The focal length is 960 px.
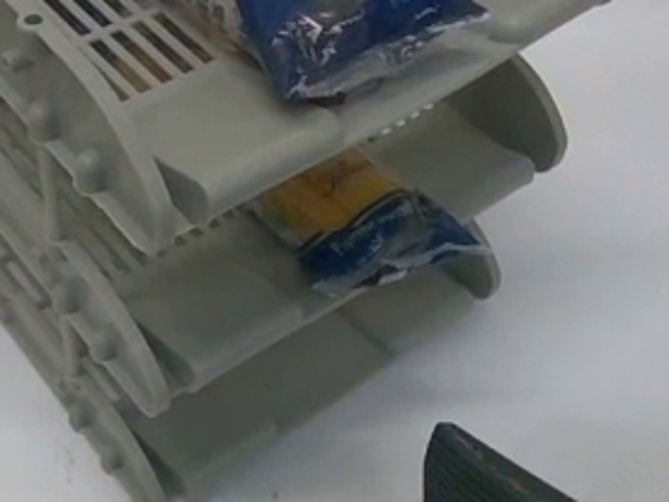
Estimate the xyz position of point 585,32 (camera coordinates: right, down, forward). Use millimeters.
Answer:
(183, -161, 762)

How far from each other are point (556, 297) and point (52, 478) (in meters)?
0.31

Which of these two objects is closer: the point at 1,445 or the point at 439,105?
the point at 1,445

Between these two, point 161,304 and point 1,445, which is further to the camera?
point 1,445

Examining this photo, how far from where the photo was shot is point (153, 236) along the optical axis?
0.29 meters

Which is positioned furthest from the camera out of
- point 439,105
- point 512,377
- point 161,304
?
point 512,377

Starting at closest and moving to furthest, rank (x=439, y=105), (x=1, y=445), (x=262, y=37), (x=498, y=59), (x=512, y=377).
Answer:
(x=262, y=37) < (x=498, y=59) < (x=1, y=445) < (x=439, y=105) < (x=512, y=377)

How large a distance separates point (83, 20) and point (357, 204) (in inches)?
5.36

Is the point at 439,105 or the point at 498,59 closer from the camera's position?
the point at 498,59

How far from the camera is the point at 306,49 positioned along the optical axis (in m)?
0.32

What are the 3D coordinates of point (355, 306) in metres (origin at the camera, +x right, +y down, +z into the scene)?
(0.010, 0.032, 0.545)

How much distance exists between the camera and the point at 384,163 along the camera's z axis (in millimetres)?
474

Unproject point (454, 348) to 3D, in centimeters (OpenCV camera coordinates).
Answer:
(6.6, 5.6, 55.4)

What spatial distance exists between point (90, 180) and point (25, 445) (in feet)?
0.74

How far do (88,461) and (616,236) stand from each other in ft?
1.17

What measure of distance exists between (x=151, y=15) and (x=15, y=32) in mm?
87

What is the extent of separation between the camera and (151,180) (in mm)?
281

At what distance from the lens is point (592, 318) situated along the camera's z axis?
0.58m

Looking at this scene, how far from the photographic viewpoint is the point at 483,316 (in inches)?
22.48

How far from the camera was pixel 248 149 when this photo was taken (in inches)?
12.27

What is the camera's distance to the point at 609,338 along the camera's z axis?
0.57 metres

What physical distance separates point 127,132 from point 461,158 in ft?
0.77

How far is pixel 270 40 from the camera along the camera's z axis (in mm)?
323
